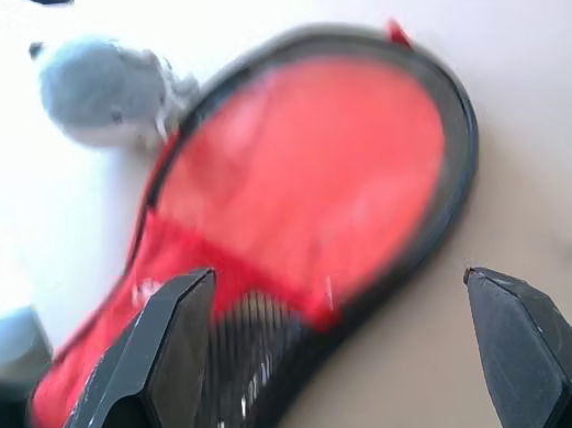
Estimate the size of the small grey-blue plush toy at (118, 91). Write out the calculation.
Actual size ~ 9.3 cm
Endpoints: (41, 90), (197, 93)
Apparent size = sqrt((197 - 41)**2 + (93 - 90)**2) = 156 px
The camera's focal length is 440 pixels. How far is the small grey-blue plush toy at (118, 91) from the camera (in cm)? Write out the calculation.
Distance = focal length * actual size / apparent size = 440 * 9.3 / 156 = 26.2 cm
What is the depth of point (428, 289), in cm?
21.0
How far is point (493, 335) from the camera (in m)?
0.107
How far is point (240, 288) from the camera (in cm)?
21.7
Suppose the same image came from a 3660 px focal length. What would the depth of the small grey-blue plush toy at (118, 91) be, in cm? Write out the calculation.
Distance = focal length * actual size / apparent size = 3660 * 9.3 / 156 = 218.2 cm
